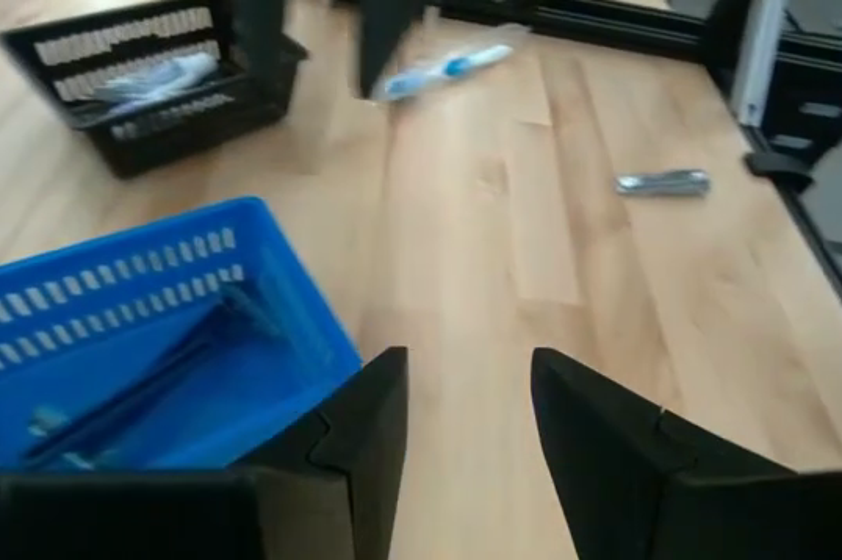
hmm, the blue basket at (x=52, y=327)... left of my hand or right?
left
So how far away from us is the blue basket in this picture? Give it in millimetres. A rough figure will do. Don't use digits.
two hundred thirty-three millimetres
